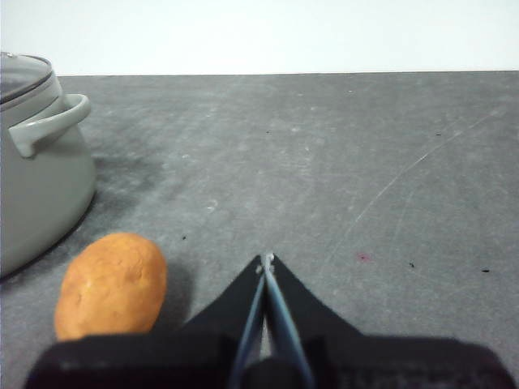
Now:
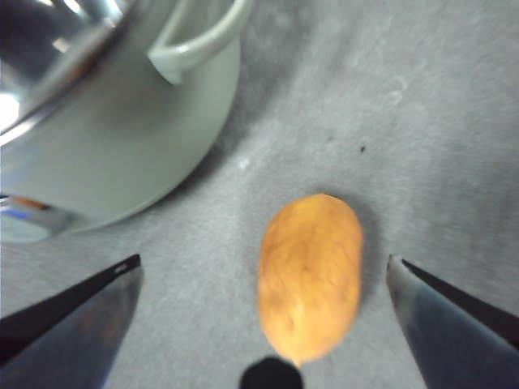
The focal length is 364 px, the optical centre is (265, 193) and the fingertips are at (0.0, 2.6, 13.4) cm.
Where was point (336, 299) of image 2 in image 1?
[124, 276]
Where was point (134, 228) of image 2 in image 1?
out of view
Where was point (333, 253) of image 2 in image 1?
[128, 251]
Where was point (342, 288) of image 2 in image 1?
[131, 270]
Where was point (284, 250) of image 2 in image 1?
[86, 254]
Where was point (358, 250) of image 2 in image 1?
[152, 255]
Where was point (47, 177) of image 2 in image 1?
out of view
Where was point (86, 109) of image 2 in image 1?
out of view
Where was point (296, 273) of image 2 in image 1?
[91, 262]
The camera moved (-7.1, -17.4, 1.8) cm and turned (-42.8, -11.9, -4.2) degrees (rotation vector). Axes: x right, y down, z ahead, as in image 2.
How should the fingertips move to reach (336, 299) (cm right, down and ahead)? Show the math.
In image 1: (124, 276)
Lens distortion: small
Without the rotation = (124, 276) rotated by (42.8, 11.9, 4.2) degrees = (201, -23)
Parallax in y = -23 - 299 = -322 px
Pixels from centre = -23 - 193 = -216 px
Depth = (focal length · move down - pixels from centre · move ahead) / parallax = (364 · (-17.4) - (-216) · 1.8) / (-322) = (-6333.6 - (-388.8)) / (-322) = -5944.8 / (-322) = 18.5 cm
Right of the camera = (x - centre x) · depth / focal length = (336 - 265) · 18.5 / 364 = 3.6 cm
Down from the camera = (y - centre y) · depth / focal length = (299 - 193) · 18.5 / 364 = 5.4 cm
Offset = (right, down, depth) - fingertips = (3.6, 5.4, 18.5) - (0.0, 2.6, 13.4) = (3.6, 2.8, 5.1) cm
Is that point where the fingertips would close? no
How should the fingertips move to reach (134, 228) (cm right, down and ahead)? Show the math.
In image 1: out of view, so can't triangulate
Estimated depth ≈ 27.7 cm
Right of the camera = (x - centre x) · depth / focal length = (134 - 265) · 27.7 / 364 = -10.0 cm
Down from the camera = (y - centre y) · depth / focal length = (228 - 193) · 27.7 / 364 = 2.7 cm
Offset = (right, down, depth) - fingertips = (-10.0, 2.7, 27.7) - (0.0, 2.6, 13.4) = (-10.0, 0.1, 14.3) cm
Is that point where the fingertips would close? no
